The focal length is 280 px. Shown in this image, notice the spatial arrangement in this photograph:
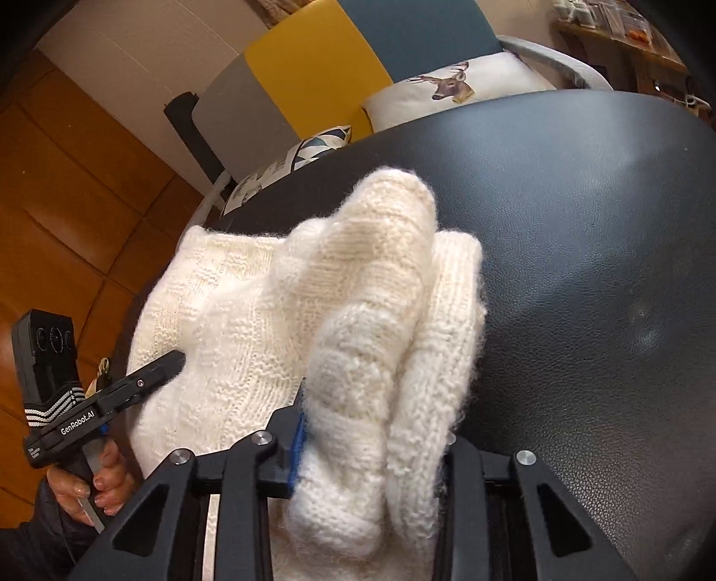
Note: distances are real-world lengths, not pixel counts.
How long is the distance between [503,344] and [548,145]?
19.9cm

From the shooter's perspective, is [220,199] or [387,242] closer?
[387,242]

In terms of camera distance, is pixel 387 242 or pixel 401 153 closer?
pixel 387 242

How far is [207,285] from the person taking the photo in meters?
0.185

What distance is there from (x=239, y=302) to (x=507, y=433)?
16.6 cm

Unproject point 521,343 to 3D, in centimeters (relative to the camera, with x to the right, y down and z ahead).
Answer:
(9.0, 1.7, 12.6)

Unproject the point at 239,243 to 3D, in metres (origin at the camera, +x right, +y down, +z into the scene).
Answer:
(-0.092, -0.055, 0.205)

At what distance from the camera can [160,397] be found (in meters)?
0.148

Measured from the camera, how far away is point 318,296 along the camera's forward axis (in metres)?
0.122

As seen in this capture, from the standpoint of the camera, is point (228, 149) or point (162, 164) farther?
point (162, 164)

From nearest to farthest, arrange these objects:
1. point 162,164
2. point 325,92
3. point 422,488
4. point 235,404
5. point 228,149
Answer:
1. point 422,488
2. point 235,404
3. point 325,92
4. point 228,149
5. point 162,164

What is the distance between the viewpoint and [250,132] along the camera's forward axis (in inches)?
31.71

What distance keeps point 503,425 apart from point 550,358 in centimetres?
4.2

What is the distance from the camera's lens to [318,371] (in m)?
0.090

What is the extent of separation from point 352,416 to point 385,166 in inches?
10.90

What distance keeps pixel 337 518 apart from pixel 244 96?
1.097 meters

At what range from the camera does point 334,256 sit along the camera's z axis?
0.373 feet

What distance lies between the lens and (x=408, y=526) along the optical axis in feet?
0.202

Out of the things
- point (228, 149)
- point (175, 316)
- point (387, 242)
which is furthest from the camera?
point (228, 149)

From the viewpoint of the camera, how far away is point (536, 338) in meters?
0.122

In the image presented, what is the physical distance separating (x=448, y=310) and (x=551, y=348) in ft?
0.256

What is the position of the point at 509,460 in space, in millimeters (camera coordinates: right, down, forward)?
(50, 47, 67)

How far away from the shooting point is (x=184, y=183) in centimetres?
127.9
